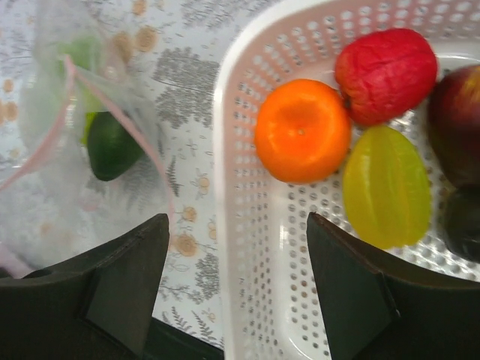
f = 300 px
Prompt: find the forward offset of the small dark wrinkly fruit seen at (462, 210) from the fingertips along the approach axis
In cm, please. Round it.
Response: 4 centimeters.

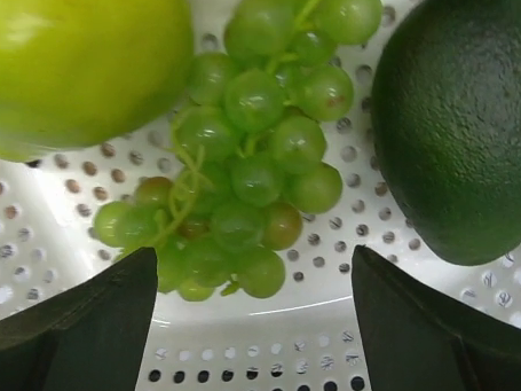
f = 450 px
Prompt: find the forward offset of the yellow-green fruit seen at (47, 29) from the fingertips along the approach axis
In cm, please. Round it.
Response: 1 centimeter.

